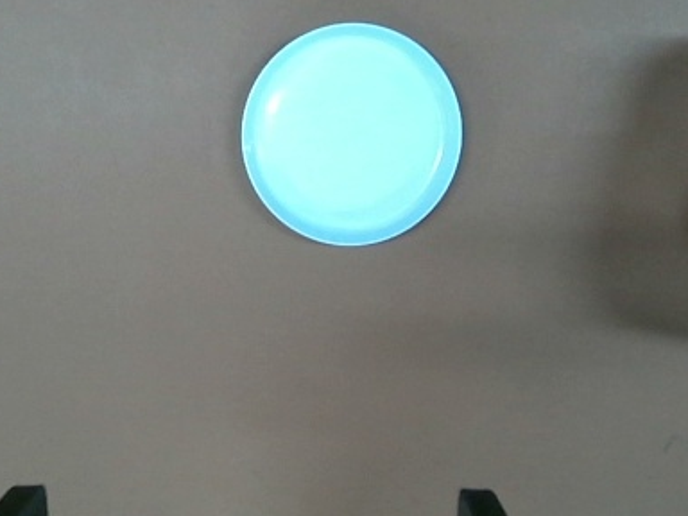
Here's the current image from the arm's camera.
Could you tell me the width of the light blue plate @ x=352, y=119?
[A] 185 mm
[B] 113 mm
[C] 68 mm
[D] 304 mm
A
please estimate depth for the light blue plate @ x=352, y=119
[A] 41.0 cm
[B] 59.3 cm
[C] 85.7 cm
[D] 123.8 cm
B
